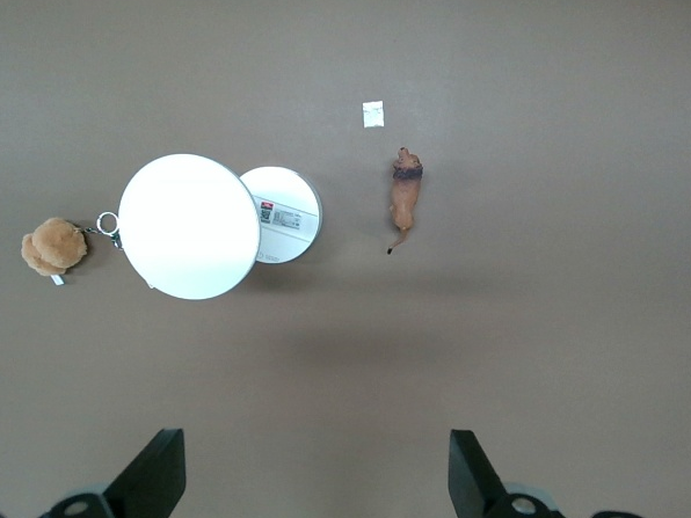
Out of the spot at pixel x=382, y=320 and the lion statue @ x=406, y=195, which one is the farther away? the spot at pixel x=382, y=320
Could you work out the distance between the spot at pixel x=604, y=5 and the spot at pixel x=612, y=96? 4.0 in
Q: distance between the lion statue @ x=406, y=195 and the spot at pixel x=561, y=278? 9.3 in
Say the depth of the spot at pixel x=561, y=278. 22.5 in
